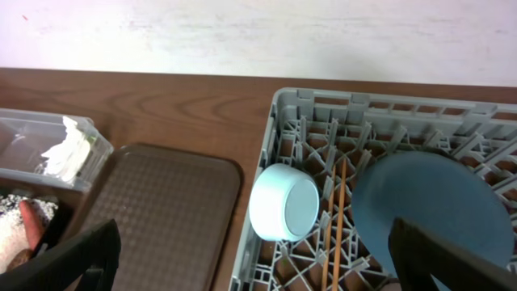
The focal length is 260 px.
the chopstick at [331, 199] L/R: Right.
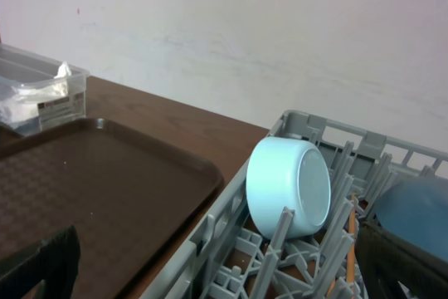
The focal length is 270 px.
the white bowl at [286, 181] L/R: Right.
